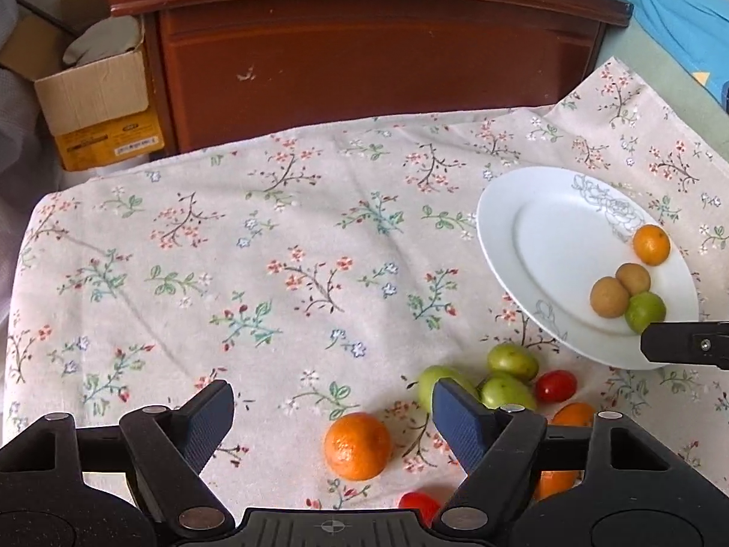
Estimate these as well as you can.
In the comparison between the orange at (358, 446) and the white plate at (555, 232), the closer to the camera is the orange.
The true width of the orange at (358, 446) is 32 millimetres.
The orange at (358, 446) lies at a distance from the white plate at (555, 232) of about 241 millimetres.
